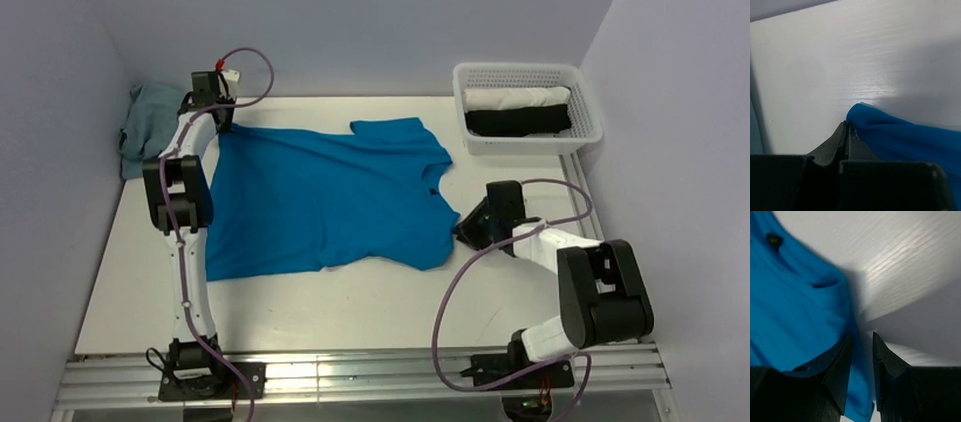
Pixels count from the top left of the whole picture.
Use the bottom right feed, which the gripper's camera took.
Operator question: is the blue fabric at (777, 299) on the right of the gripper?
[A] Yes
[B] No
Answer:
[B]
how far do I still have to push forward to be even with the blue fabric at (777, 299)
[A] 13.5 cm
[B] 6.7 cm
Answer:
[B]
